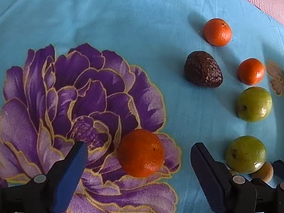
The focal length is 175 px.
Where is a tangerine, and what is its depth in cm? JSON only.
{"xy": [140, 152], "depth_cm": 11.3}
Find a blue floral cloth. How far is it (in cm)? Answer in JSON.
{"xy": [106, 16], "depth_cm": 18.6}
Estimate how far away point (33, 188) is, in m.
0.064
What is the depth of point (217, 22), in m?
0.189
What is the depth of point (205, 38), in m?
0.206
